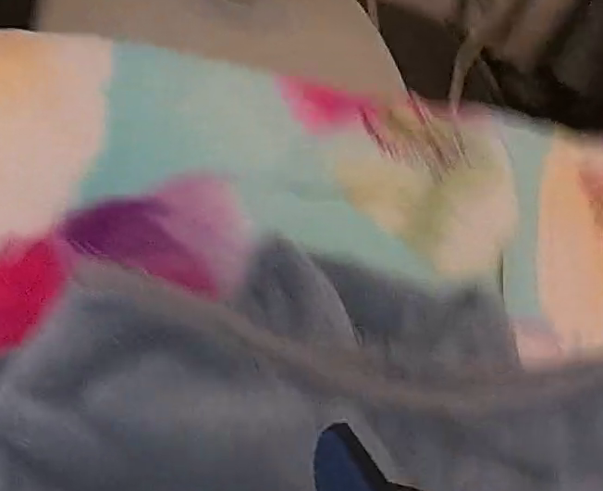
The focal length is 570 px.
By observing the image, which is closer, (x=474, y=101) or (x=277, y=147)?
(x=277, y=147)

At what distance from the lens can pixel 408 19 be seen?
0.73 metres

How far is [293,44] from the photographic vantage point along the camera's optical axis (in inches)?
20.54

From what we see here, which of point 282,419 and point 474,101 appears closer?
point 282,419

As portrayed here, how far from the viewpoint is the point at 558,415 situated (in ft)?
0.98

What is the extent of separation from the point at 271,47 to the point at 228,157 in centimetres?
25.1

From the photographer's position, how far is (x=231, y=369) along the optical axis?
219mm

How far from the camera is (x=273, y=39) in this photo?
51.3 centimetres

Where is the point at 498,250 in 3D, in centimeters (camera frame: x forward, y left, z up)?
(34.8, -12.7, -0.1)

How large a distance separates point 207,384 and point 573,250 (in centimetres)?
29.7

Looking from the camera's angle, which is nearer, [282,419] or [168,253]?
[282,419]

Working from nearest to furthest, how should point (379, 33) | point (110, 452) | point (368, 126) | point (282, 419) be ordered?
point (110, 452) → point (282, 419) → point (368, 126) → point (379, 33)

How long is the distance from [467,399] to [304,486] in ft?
0.34

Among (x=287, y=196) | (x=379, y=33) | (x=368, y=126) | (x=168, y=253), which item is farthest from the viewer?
(x=379, y=33)

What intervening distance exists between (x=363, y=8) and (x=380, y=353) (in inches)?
21.88

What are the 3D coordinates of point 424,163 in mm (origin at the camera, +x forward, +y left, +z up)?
(343, -78, 49)

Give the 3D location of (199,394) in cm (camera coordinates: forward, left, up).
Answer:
(20.2, 3.6, -5.4)

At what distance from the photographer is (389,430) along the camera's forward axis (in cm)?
24.9

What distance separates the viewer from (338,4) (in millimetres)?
613

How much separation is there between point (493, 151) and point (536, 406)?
168 millimetres

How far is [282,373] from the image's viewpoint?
22.8 cm

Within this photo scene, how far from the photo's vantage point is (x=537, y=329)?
341mm

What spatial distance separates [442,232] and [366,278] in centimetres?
7.5
